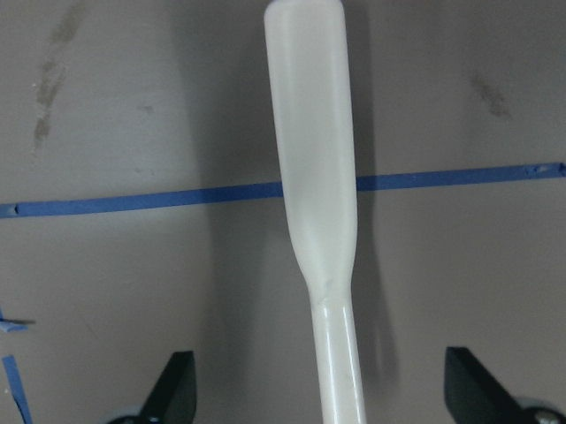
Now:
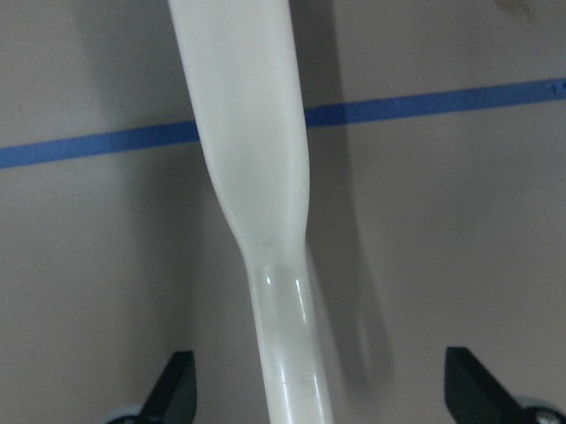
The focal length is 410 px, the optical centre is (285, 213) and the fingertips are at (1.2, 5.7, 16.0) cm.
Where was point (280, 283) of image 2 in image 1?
[334, 310]
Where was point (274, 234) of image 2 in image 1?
[332, 277]
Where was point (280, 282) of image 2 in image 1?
[334, 309]
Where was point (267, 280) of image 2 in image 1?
[325, 308]
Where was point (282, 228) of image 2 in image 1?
[337, 273]
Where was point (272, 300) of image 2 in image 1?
[327, 322]
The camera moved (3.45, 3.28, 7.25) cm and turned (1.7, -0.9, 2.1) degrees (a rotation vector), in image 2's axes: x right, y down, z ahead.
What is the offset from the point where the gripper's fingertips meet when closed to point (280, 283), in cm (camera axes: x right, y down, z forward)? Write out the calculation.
Same point in image 1: (334, 310)
Lens distortion: small
With the camera's turn undone = (334, 310) rotated by (-1.7, 0.9, -2.1) degrees = (345, 321)
Disparity in x = 345 - 280 = 65 px
Pixels from centre = 345 - 285 = 60 px
Depth = (focal length * move right - pixels from centre * move ahead) / disparity = (410 * 3.45 - 60 * 7.25) / 65 = (1414.5 - 435) / 65 = 979.5 / 65 = 15.1 cm
Right of the camera = (x - centre x) * depth / focal length = (280 - 285) * 15.1 / 410 = -0.2 cm
Down from the camera = (y - centre y) * depth / focal length = (283 - 213) * 15.1 / 410 = 2.6 cm
From the fingertips = (right, down, depth) - fingertips = (-0.2, 2.6, 15.1) - (1.2, 5.7, 16.0) = (-1.4, -3.1, -0.9) cm
Is that point where the fingertips would close? no
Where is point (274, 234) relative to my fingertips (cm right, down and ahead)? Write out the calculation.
Same point in image 1: (332, 277)
Lens distortion: small
With the camera's turn undone = (332, 277) rotated by (-1.7, 0.9, -2.1) degrees = (341, 288)
Disparity in x = 341 - 274 = 67 px
Pixels from centre = 341 - 285 = 56 px
Depth = (focal length * move right - pixels from centre * move ahead) / disparity = (410 * 3.45 - 56 * 7.25) / 67 = (1414.5 - 406) / 67 = 1008.5 / 67 = 15.1 cm
Right of the camera = (x - centre x) * depth / focal length = (274 - 285) * 15.1 / 410 = -0.4 cm
Down from the camera = (y - centre y) * depth / focal length = (234 - 213) * 15.1 / 410 = 0.8 cm
From the fingertips = (right, down, depth) - fingertips = (-0.4, 0.8, 15.1) - (1.2, 5.7, 16.0) = (-1.6, -4.9, -0.9) cm
Is that point where the fingertips would close? no
